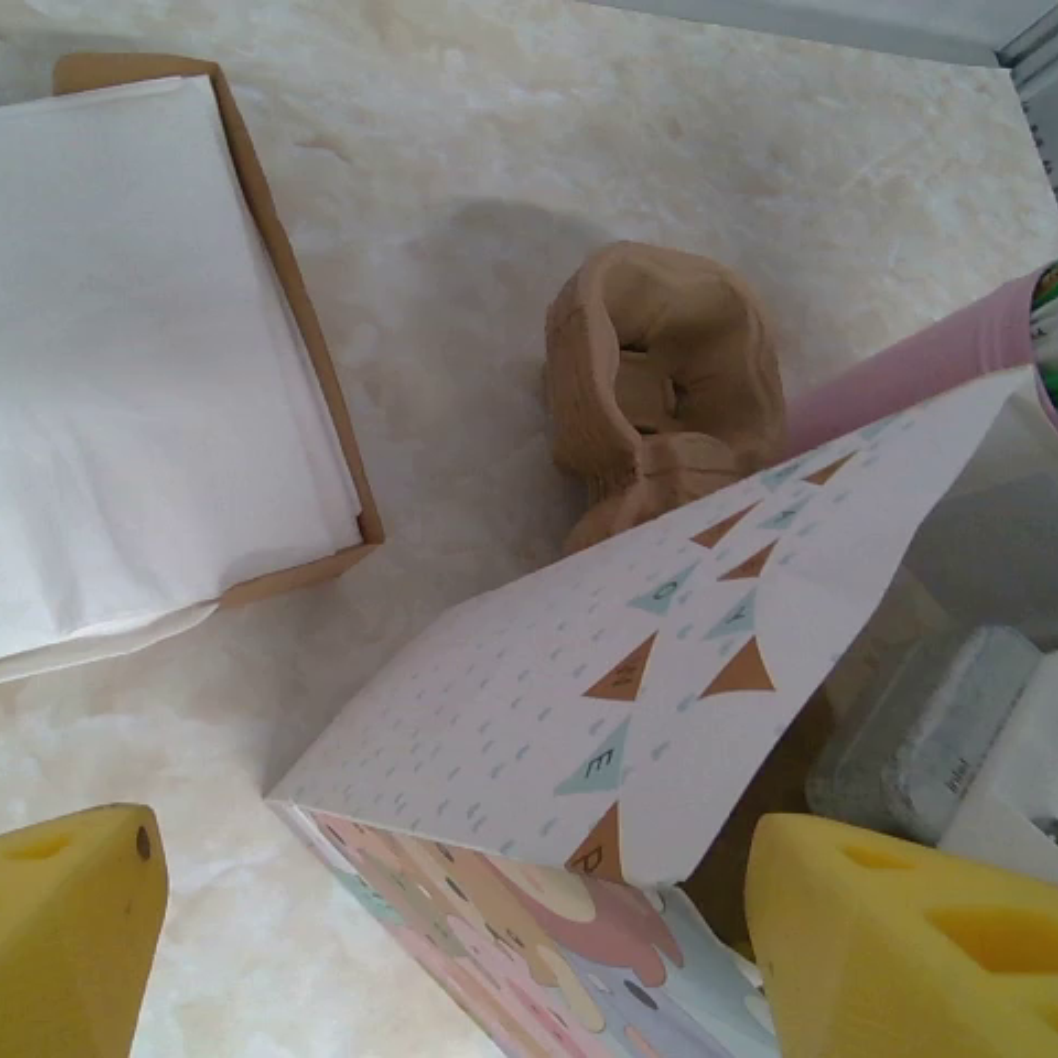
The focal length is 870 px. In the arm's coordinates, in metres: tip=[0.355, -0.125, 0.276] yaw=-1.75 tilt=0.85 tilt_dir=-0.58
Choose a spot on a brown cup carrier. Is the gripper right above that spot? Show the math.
Brown cup carrier: pixel (664, 369)
Going straight down, the gripper lands at: (169, 823)
Error right in the image: about 0.205 m
Error up in the image: about 0.212 m
Image right, in the arm's axes = (cos(yaw), sin(yaw)) = (cos(-1.75), sin(-1.75)) = (-0.178, -0.984)
Image up, in the arm's axes = (-sin(yaw), cos(yaw)) = (0.984, -0.178)
Move = error right * image right + error up * image up = 0.205 * (-0.178, -0.984) + 0.212 * (0.984, -0.178) = (0.172, -0.239) m
Goal = tip + move = (0.355, -0.125) + (0.172, -0.239) = (0.527, -0.364) m
Distance to move = sqrt(0.172^2 + (-0.239)^2) = 0.294 m
Lined up (within 0.02 m)? 0.294 >= 0.02, so no
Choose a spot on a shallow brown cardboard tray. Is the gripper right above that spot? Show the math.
Shallow brown cardboard tray: pixel (84, 71)
Going straight down, the gripper lands at: (169, 823)
Error right in the image: about -0.067 m
Error up in the image: about 0.274 m
Image right, in the arm's axes = (cos(yaw), sin(yaw)) = (cos(-1.75), sin(-1.75)) = (-0.178, -0.984)
Image up, in the arm's axes = (-sin(yaw), cos(yaw)) = (0.984, -0.178)
Move = error right * image right + error up * image up = -0.067 * (-0.178, -0.984) + 0.274 * (0.984, -0.178) = (0.282, 0.017) m
Goal = tip + move = (0.355, -0.125) + (0.282, 0.017) = (0.637, -0.108) m
Distance to move = sqrt(0.282^2 + 0.017^2) = 0.283 m
Lined up (within 0.02 m)? 0.283 >= 0.02, so no
